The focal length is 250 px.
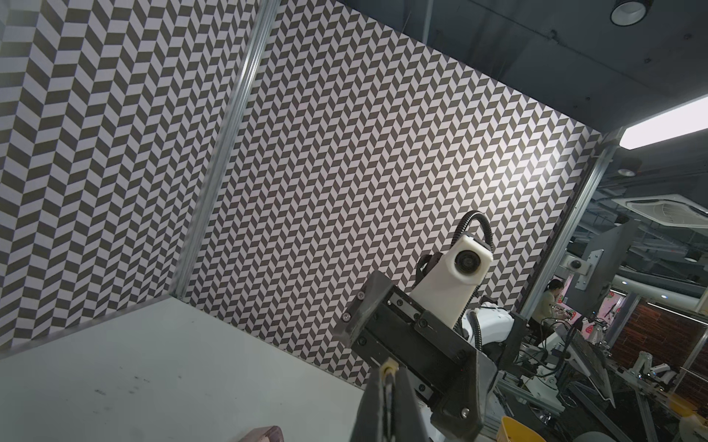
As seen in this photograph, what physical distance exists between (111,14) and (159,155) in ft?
0.800

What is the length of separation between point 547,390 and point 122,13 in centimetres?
183.3

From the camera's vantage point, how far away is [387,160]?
0.733 metres

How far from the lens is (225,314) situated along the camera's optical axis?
807mm

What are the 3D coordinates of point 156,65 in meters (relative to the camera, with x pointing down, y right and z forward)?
(-0.334, -0.453, 0.497)

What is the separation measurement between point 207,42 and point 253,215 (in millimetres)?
406

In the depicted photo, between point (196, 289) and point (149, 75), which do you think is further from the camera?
point (196, 289)

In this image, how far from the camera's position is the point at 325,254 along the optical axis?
2.559 feet

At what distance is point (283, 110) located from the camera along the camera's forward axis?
721mm

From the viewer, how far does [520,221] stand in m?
0.738

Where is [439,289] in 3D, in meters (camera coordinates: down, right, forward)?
(0.040, 0.053, 0.228)

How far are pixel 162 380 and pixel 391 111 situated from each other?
0.811 meters

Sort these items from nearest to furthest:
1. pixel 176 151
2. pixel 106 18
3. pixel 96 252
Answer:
pixel 106 18, pixel 96 252, pixel 176 151

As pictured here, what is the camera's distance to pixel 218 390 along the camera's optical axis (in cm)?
53.7

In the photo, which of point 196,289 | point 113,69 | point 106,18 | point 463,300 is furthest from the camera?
point 196,289

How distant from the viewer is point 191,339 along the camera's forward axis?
628 millimetres

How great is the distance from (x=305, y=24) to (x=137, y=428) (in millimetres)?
926

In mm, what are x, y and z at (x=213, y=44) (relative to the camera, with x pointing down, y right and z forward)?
(-443, -401, 589)

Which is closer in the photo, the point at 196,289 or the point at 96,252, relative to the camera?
the point at 96,252

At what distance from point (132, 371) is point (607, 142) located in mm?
1225

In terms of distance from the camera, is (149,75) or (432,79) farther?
(432,79)

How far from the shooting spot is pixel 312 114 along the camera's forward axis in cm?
72.1

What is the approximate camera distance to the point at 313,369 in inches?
28.68
